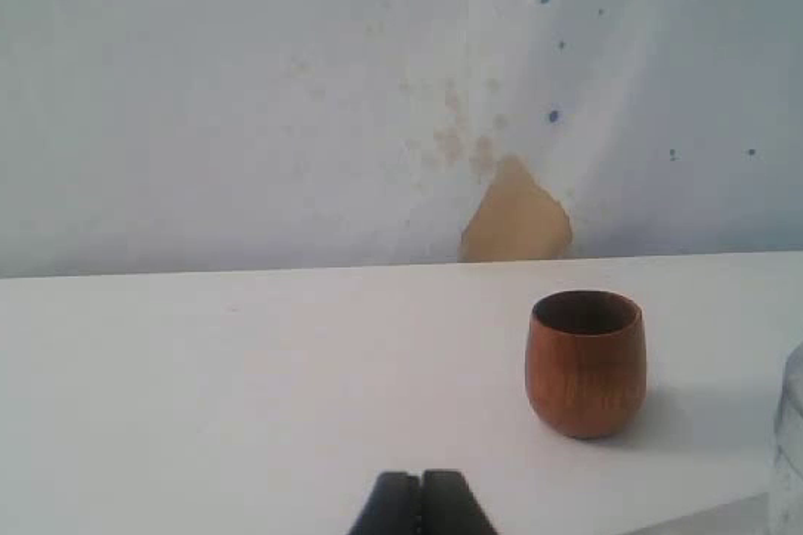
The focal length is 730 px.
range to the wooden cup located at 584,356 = 41.2 cm
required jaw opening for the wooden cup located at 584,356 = 6.9 cm
